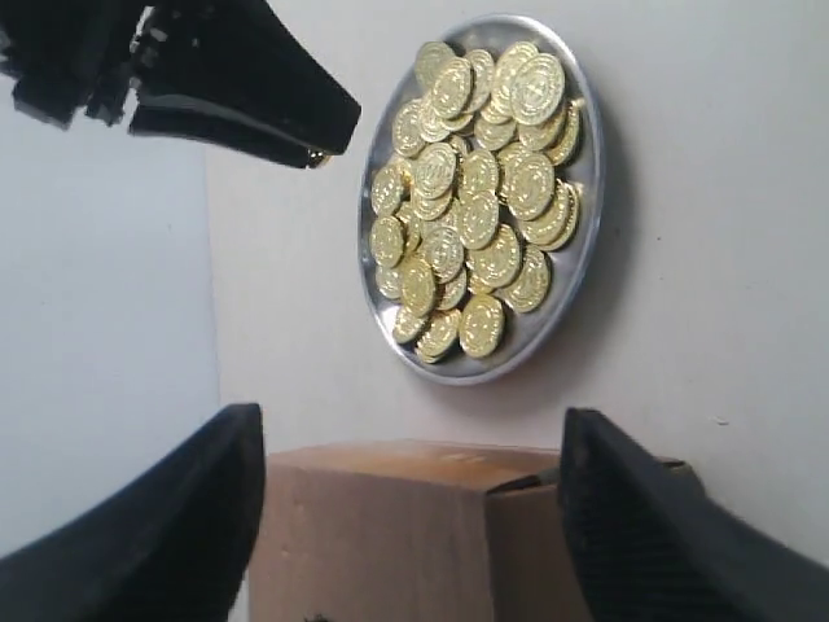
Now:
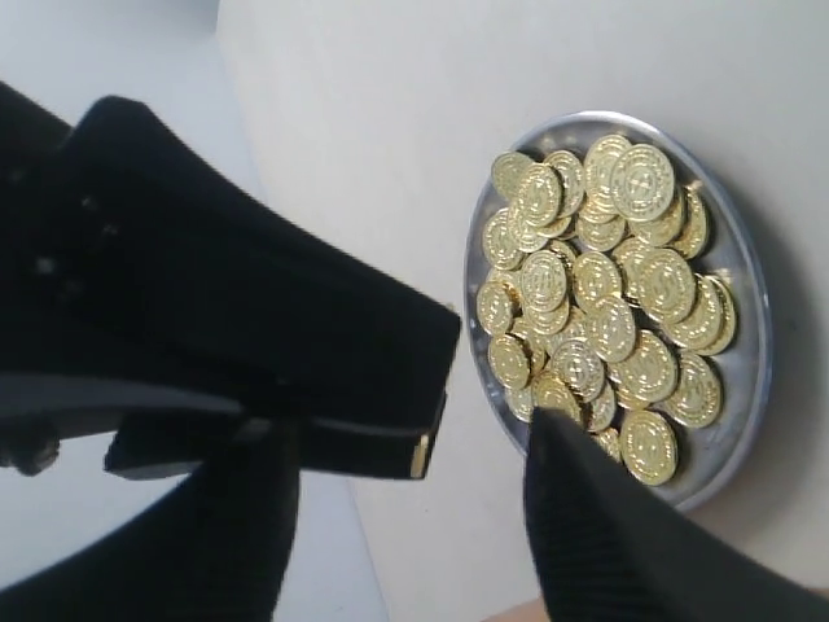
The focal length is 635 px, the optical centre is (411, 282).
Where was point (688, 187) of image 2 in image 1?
[572, 102]
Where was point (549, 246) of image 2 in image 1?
[449, 140]
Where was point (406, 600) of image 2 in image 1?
hidden
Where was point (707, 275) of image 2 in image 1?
[566, 183]
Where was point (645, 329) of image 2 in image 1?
[505, 224]
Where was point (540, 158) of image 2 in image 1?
[461, 53]
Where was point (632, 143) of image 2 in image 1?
[540, 51]
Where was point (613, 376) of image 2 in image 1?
[469, 263]
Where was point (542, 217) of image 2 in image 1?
[448, 109]
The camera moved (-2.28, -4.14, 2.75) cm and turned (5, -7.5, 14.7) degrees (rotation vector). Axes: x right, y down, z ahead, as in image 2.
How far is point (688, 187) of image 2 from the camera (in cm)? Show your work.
Same point in image 1: (572, 102)
Lens distortion: small
With the camera's turn undone = (572, 102) rotated by (-5, 7.5, -14.7) degrees = (612, 109)
Disparity in y = 109 − 187 = -78 px
Pixels from centre = 109 − 282 = -173 px
Depth = (focal length × move down − pixels from centre × move ahead) / disparity = (635 × (-4.14) − (-173) × 2.75) / (-78) = (-2628.9 − (-475.75)) / (-78) = -2153.15 / (-78) = 27.6 cm
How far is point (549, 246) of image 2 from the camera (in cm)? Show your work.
Same point in image 1: (449, 140)
Lens distortion: small
With the camera's turn undone = (449, 140) rotated by (-5, 7.5, -14.7) degrees = (501, 180)
Disparity in y = 180 − 246 = -66 px
Pixels from centre = 180 − 282 = -102 px
Depth = (focal length × move down − pixels from centre × move ahead) / disparity = (635 × (-4.14) − (-102) × 2.75) / (-66) = (-2628.9 − (-280.5)) / (-66) = -2348.4 / (-66) = 35.6 cm
